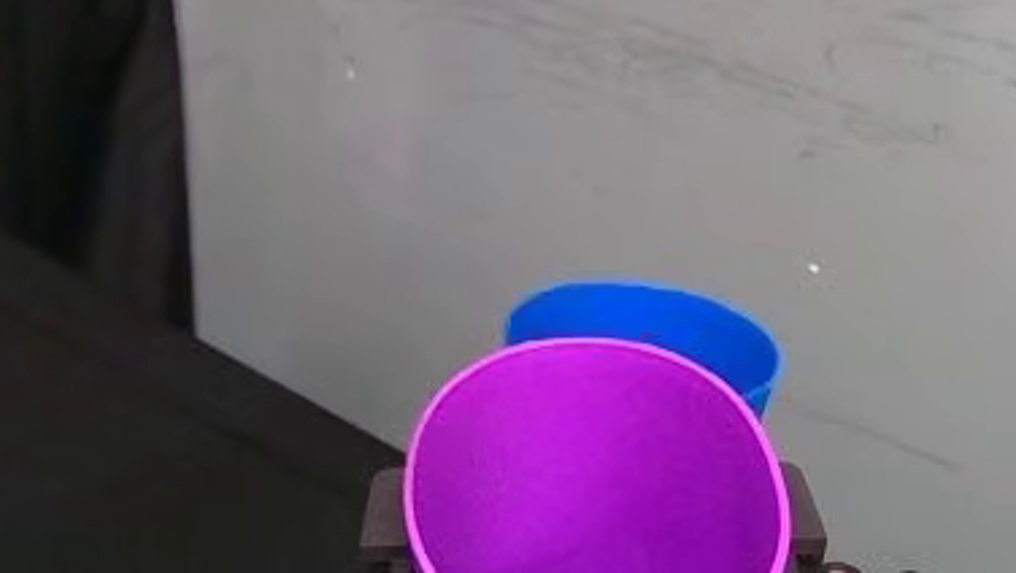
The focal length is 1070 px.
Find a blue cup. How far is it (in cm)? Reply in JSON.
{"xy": [676, 320], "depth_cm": 27.9}
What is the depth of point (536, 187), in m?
0.772
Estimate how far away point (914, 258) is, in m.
0.605
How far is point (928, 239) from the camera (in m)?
0.597
